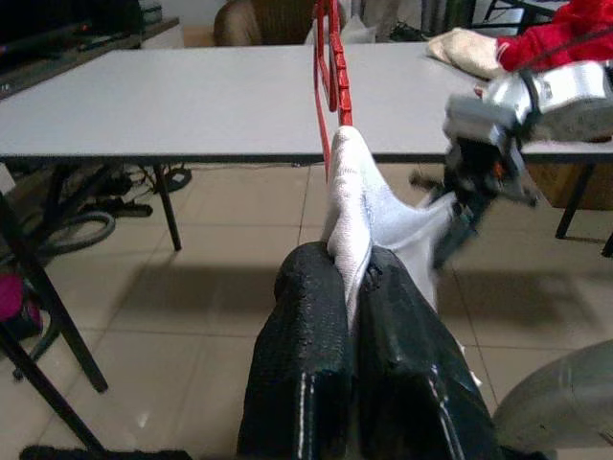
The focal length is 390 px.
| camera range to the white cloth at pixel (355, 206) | 0.087 meters |
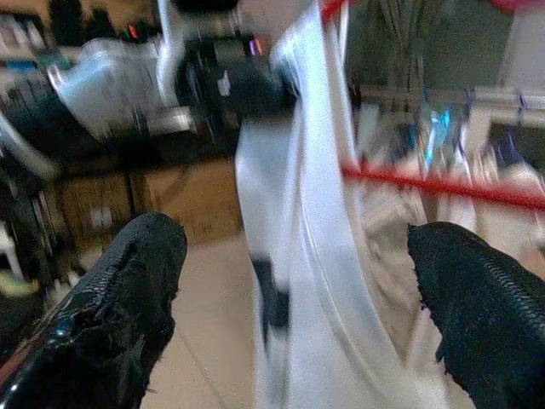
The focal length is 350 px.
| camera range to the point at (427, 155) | 0.656 meters |
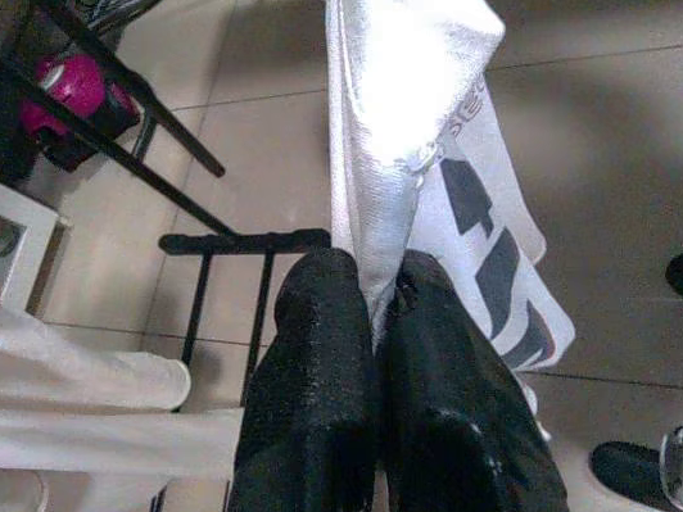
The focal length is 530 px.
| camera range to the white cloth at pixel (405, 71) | 0.073 meters |
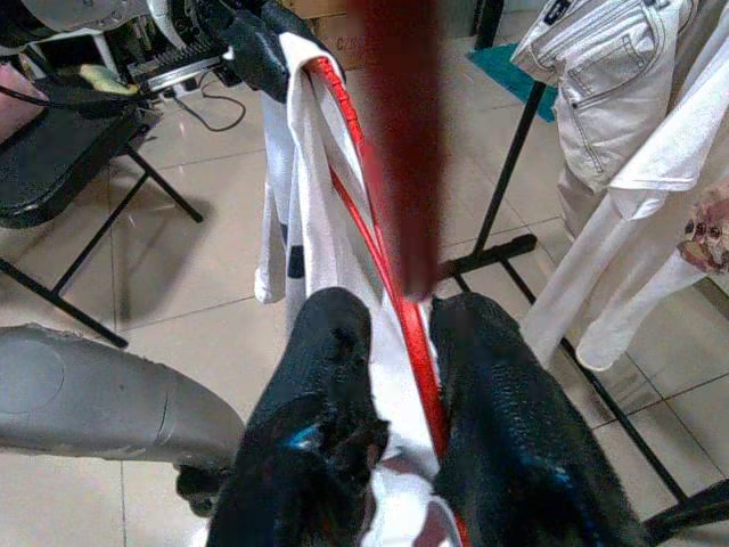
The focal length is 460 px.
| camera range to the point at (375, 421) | 0.072 meters |
